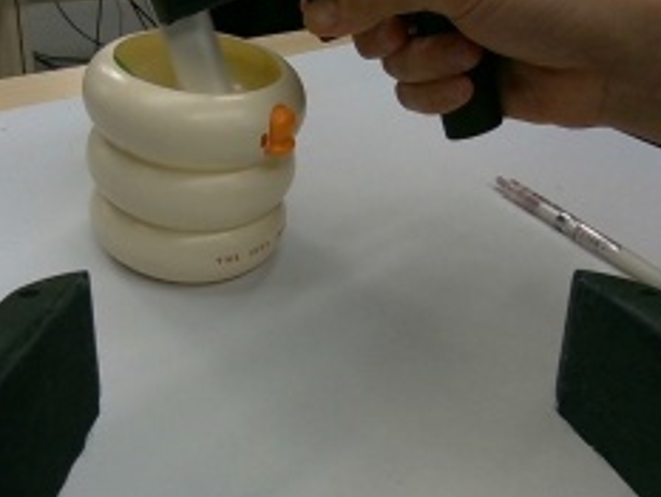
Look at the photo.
Prompt: Less than 20 cm between the lens and point (x=273, y=237)? True or false?
Response: false

Prompt: The pen seen at (x=594, y=242) and point (x=160, y=470): distance? Report lengths in cm. Number only.
Response: 30.3

Prompt: Range to the cream ringed holder seen at (x=188, y=183)? Report lengths in cm. Number only.
Response: 26.5

Prompt: Give me the direct distance from the cream ringed holder seen at (x=188, y=183) to point (x=273, y=237). Report lengths in cm. Number only.
Response: 6.3

